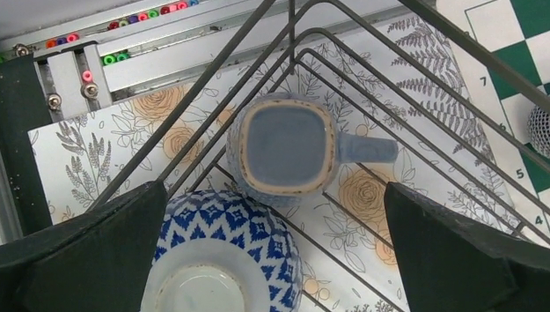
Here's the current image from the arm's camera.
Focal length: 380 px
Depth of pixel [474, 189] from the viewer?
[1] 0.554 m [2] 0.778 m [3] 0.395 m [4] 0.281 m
[4]
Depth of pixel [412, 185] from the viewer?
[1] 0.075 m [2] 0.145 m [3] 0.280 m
[3]
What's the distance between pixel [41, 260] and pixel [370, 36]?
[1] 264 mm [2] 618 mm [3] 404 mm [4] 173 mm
[1]
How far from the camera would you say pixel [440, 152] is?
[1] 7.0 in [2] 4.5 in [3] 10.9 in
[3]
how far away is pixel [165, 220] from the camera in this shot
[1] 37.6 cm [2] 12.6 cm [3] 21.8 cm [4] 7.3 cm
[3]
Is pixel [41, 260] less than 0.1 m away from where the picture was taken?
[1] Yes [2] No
[1]
